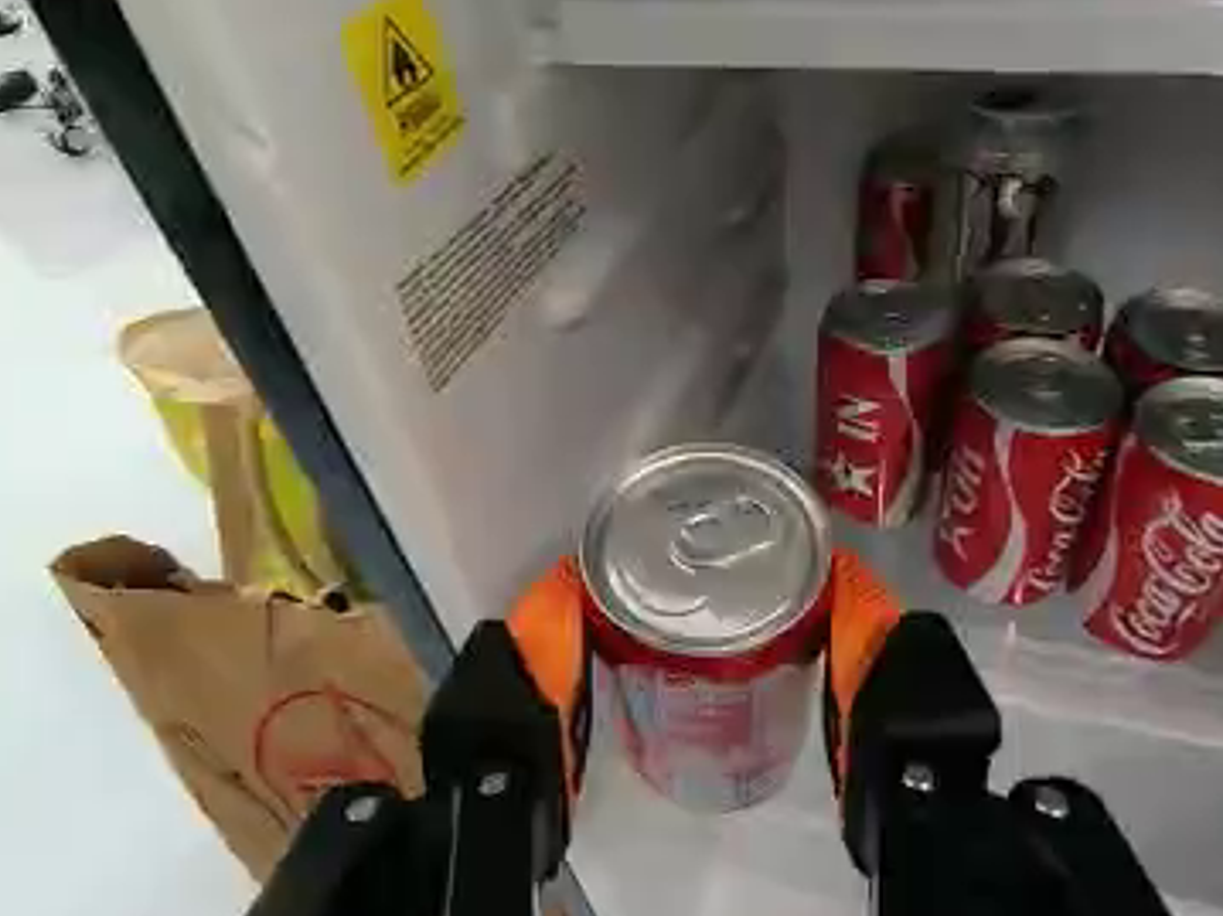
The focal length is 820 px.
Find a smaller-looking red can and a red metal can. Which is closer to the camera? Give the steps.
Smaller-looking red can: at (884, 332), depth ~ 32.1 cm
Red metal can: at (1033, 434), depth ~ 28.2 cm
Depths: 28.2 < 32.1
Closer to the camera: red metal can
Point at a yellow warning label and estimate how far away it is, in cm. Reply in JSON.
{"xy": [390, 45], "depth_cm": 15.8}
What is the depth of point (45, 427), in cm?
118.9
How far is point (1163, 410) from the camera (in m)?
0.28
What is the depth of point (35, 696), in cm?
84.6
